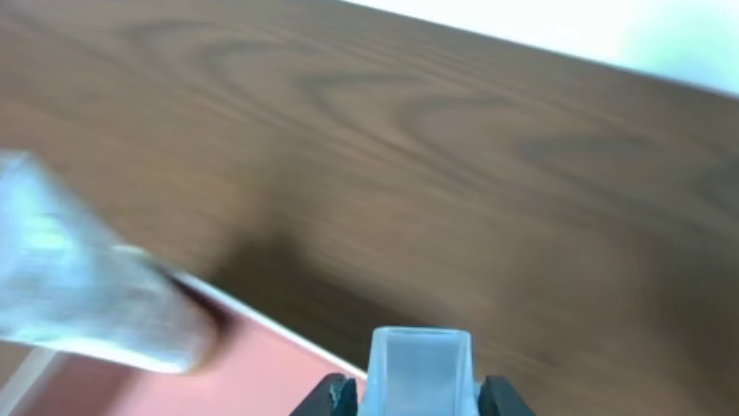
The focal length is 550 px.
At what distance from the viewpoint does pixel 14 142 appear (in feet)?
1.72

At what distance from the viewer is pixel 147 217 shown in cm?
46.5

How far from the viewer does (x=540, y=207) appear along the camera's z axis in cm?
41.5

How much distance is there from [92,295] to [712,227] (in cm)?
40.3

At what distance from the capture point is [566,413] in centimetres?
34.8

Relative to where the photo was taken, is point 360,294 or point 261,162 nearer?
point 360,294

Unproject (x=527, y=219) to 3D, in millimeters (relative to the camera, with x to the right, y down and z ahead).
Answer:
(120, 8, 412)

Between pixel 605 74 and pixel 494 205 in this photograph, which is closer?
pixel 494 205

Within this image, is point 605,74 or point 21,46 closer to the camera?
point 605,74

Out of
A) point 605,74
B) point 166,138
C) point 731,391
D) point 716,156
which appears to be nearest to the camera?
point 731,391

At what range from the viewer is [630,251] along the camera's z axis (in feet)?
1.27

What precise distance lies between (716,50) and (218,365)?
1.426 ft

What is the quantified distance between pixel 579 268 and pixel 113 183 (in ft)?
1.27

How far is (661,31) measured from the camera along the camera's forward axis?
0.41m

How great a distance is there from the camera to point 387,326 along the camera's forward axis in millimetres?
401

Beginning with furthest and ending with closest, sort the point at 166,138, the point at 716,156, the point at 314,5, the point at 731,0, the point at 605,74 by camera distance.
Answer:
the point at 314,5 > the point at 166,138 > the point at 605,74 > the point at 716,156 > the point at 731,0

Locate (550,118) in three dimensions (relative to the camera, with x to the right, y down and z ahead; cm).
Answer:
(15.0, -7.4, 44.7)

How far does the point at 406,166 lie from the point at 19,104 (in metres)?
0.38

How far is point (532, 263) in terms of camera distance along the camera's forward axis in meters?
0.40

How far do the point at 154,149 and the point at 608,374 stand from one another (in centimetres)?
40.6

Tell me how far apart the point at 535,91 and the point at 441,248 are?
0.16m

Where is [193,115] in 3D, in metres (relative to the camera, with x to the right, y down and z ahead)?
(-0.156, -0.082, 0.505)

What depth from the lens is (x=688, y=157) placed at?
41.3 cm
